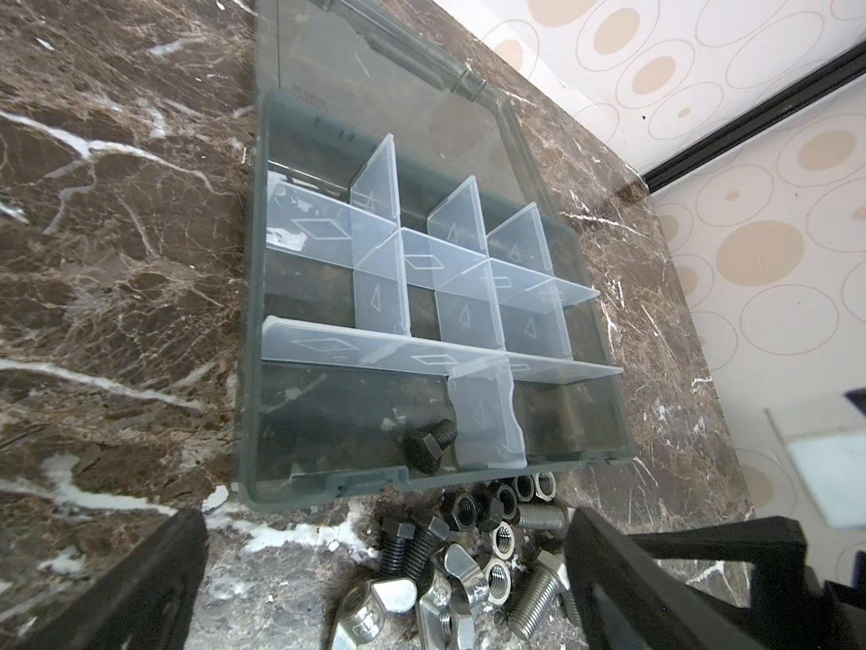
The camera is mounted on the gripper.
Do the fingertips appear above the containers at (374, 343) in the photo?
No.
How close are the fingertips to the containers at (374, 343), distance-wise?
About 9.8 centimetres from the containers at (374, 343).
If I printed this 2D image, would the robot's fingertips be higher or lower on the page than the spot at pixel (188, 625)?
In the 2D image, the robot's fingertips appear higher than the spot at pixel (188, 625).
